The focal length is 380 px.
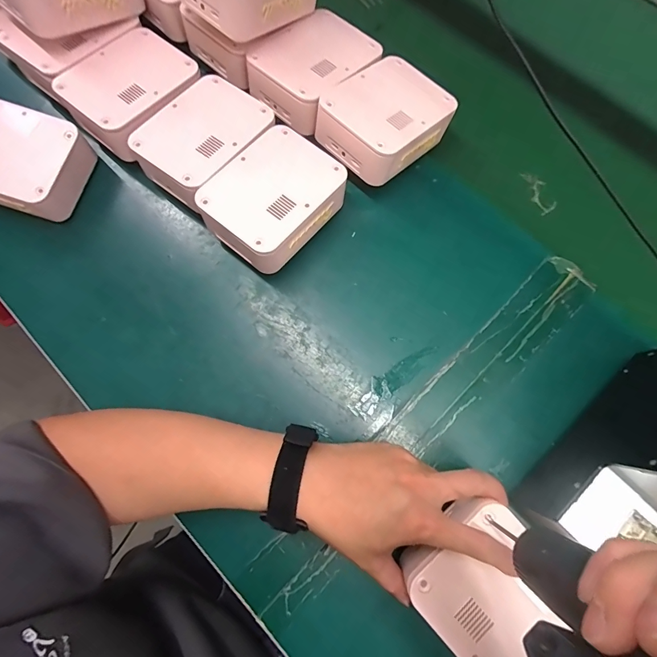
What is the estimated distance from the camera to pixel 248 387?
1.226ft

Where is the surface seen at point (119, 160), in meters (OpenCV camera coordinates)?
(-0.239, -0.191, 0.433)

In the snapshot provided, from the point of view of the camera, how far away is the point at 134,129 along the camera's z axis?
1.243ft

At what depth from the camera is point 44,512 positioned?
246mm

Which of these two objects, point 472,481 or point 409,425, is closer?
point 472,481

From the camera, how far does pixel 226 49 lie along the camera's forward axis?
401mm

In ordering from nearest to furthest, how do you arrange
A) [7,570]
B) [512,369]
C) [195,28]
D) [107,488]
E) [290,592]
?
[7,570] < [107,488] < [290,592] < [512,369] < [195,28]

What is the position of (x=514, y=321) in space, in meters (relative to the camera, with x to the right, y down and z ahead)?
(0.184, -0.007, 0.376)

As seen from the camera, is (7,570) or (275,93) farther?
(275,93)

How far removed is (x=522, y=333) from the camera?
374 mm

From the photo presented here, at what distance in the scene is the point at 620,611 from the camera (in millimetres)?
127

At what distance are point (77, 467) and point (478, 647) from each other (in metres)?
0.313

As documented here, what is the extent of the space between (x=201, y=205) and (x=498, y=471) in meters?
0.366

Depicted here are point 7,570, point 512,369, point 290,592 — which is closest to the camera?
point 7,570

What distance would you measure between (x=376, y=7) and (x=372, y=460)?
564 mm

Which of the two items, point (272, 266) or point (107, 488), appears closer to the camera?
point (107, 488)

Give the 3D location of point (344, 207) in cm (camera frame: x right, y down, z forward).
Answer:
(1.8, -13.1, 40.9)

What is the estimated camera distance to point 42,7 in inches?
14.11

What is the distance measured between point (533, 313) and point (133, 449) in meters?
0.375

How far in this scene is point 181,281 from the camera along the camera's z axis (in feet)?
1.313

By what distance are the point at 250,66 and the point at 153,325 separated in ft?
0.944

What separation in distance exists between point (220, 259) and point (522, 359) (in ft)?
1.070

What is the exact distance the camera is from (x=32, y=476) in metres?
0.253
